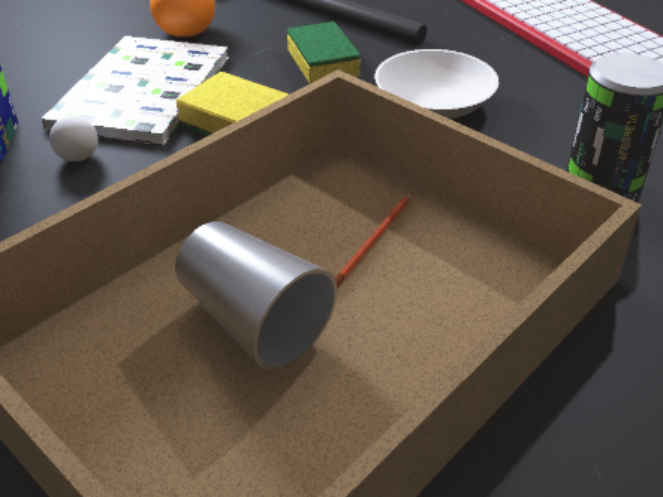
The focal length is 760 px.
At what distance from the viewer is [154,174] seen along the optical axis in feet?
1.90

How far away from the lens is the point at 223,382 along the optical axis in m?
0.52

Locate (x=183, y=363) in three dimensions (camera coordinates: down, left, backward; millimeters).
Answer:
(79, 102, -531)

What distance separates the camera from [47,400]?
1.669 ft

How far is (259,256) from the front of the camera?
504 mm

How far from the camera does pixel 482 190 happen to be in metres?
0.63

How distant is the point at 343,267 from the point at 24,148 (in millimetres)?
354

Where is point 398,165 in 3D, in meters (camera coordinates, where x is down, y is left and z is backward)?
(-0.076, -0.062, -0.691)

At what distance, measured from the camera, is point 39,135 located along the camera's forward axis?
757 millimetres

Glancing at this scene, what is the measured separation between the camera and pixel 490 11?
947mm

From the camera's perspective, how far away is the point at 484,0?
96.2cm

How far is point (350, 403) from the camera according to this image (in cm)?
50.3

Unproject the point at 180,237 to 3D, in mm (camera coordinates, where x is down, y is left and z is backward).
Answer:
(-10, 125, -632)
